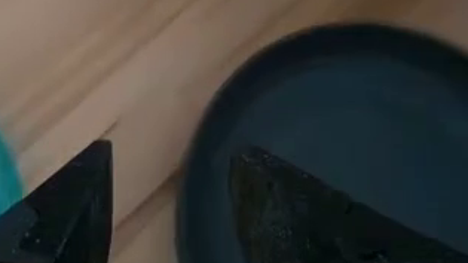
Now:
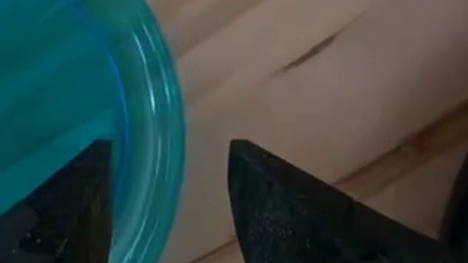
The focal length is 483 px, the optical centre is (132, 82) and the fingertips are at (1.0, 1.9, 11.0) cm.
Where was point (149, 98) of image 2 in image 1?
[2, 186]
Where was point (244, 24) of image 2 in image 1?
[57, 129]
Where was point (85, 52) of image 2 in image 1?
out of view
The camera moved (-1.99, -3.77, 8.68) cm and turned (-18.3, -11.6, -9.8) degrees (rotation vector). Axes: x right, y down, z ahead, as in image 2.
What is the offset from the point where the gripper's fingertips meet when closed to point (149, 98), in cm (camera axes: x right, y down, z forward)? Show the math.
In image 1: (2, 186)
Lens distortion: small
Without the rotation = (2, 186) rotated by (18.3, 11.6, 9.8) degrees = (102, 15)
Disparity in y = 15 - 98 = -83 px
Pixels from centre = 15 - 82 = -67 px
Depth = (focal length * move down - pixels from centre * move ahead) / disparity = (483 * (-3.77) - (-67) * 8.68) / (-83) = (-1820.91 - (-581.56)) / (-83) = -1239.35 / (-83) = 14.9 cm
Right of the camera = (x - centre x) * depth / focal length = (149 - 132) * 14.9 / 483 = 0.5 cm
Down from the camera = (y - centre y) * depth / focal length = (98 - 82) * 14.9 / 483 = 0.5 cm
From the fingertips = (right, down, depth) - fingertips = (0.5, 0.5, 14.9) - (1.0, 1.9, 11.0) = (-0.5, -1.4, 3.9) cm
Would closing now pinch that exact spot? no
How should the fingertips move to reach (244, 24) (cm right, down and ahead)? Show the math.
In image 1: (57, 129)
Lens distortion: small
Without the rotation = (57, 129) rotated by (18.3, 11.6, 9.8) degrees = (162, -32)
Disparity in x = 162 - 244 = -82 px
Pixels from centre = 162 - 132 = 30 px
Depth = (focal length * move right - pixels from centre * move ahead) / disparity = (483 * (-1.99) - 30 * 8.68) / (-82) = (-961.17 - 260.4) / (-82) = -1221.57 / (-82) = 14.9 cm
Right of the camera = (x - centre x) * depth / focal length = (244 - 132) * 14.9 / 483 = 3.5 cm
Down from the camera = (y - centre y) * depth / focal length = (24 - 82) * 14.9 / 483 = -1.8 cm
From the fingertips = (right, down, depth) - fingertips = (3.5, -1.8, 14.9) - (1.0, 1.9, 11.0) = (2.5, -3.7, 3.9) cm
Would closing now pinch that exact spot? no
